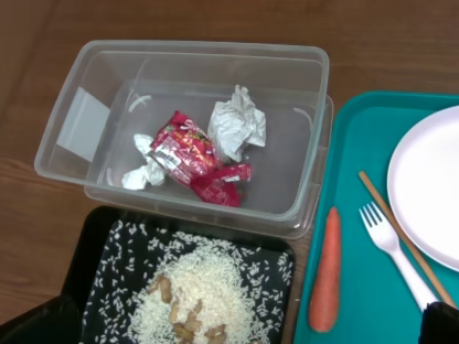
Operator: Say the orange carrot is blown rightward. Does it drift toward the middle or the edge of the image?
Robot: the edge
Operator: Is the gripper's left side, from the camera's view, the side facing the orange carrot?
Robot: no
